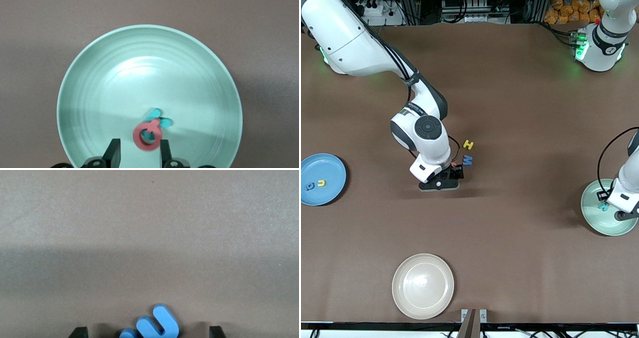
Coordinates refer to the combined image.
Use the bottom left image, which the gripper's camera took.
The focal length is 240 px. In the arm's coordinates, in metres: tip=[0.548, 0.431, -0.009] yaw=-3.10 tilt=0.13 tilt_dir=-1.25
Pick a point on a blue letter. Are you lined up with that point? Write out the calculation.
Blue letter: pixel (149, 334)
Where the gripper would land: (148, 332)
Offset right in the image ≈ 0.001 m
Offset up in the image ≈ 0.001 m
Image right, in the arm's axes = (cos(yaw), sin(yaw)) = (cos(-3.10), sin(-3.10)) = (-0.999, -0.042)
Image up, in the arm's axes = (-sin(yaw), cos(yaw)) = (0.042, -0.999)
Move = offset right × image right + offset up × image up = 0.001 × (-0.999, -0.042) + 0.001 × (0.042, -0.999) = (-0.001, -0.001) m
New position = tip + move = (0.548, 0.431) + (-0.001, -0.001) = (0.547, 0.430) m
Length of the move = √((-0.001)² + (-0.001)²) = 0.001 m
Lined up (within 0.02 m)? 0.001 < 0.02, so yes
